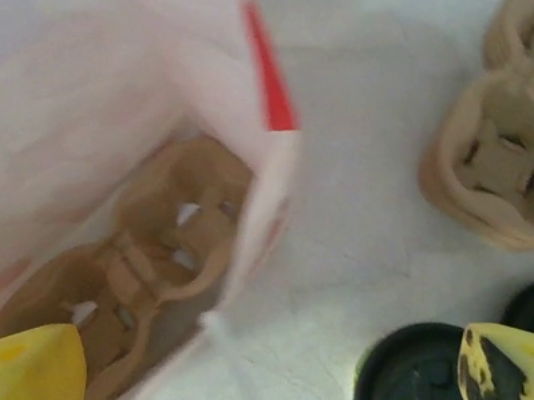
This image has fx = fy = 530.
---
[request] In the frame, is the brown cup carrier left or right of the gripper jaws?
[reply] left
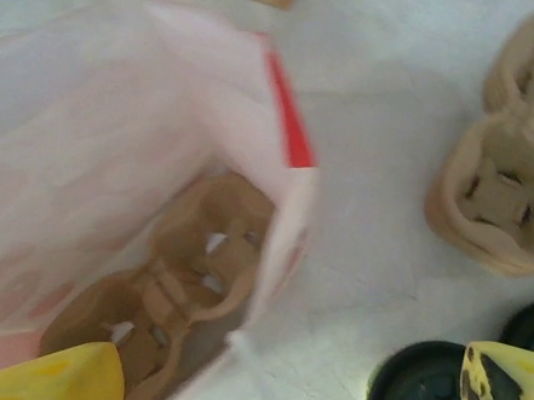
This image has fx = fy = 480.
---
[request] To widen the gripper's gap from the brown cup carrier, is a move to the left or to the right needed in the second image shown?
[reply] right
